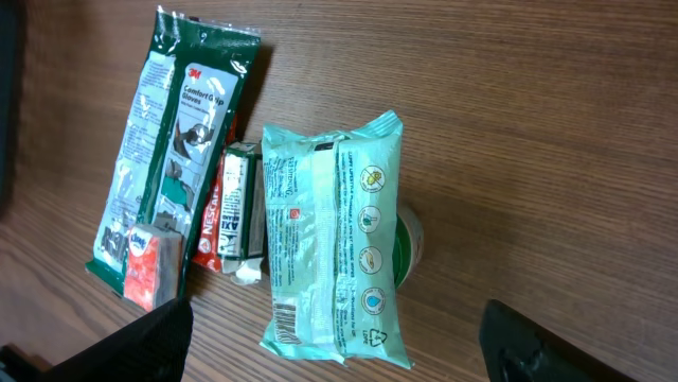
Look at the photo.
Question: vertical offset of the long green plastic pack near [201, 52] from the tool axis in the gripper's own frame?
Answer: Up: 5.5 cm

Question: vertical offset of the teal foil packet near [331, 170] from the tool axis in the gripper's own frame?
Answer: Up: 1.0 cm

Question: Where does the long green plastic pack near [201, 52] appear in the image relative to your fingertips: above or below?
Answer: Above

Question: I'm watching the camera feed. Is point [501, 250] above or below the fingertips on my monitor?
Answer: Above

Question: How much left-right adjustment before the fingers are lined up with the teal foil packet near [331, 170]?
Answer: Left: 0.3 cm

